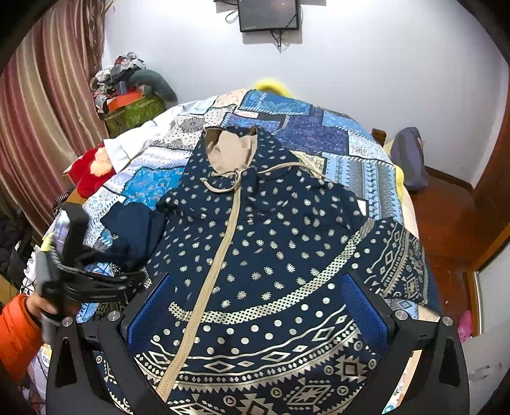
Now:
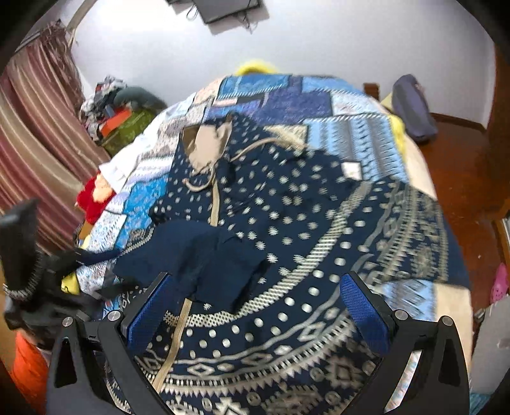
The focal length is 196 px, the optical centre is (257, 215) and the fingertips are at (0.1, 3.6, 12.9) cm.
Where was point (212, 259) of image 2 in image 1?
[230, 260]
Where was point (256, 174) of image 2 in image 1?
[279, 191]
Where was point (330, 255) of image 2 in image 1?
[340, 272]
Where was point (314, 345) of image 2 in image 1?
[325, 346]
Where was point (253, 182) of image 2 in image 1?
[275, 198]
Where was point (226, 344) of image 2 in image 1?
[245, 341]
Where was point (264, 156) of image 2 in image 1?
[290, 177]
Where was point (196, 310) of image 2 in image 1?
[213, 307]
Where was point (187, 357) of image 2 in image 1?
[203, 353]
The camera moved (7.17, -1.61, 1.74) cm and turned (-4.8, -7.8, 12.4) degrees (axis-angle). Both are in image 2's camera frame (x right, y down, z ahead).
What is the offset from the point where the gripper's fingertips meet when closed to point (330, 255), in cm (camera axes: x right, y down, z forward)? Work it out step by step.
In image 1: (340, 272)
Lens distortion: too large to triangulate
Depth by eye ≈ 19.8 cm
Right of the camera ≈ 7.8 cm
Down from the camera ≈ 4.3 cm
From the fingertips = (right, down, depth) − fingertips = (7.8, 4.3, 19.8) − (0.1, 3.6, 12.9) = (7.7, 0.7, 6.9) cm
Between the fingers? no
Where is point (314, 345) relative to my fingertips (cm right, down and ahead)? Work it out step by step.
In image 1: (325, 346)
Lens distortion: too large to triangulate
Depth by eye ≈ 15.0 cm
Right of the camera ≈ 5.4 cm
Down from the camera ≈ 12.3 cm
From the fingertips = (right, down, depth) − fingertips = (5.4, 12.3, 15.0) − (0.1, 3.6, 12.9) = (5.3, 8.7, 2.1) cm
Between the fingers? no
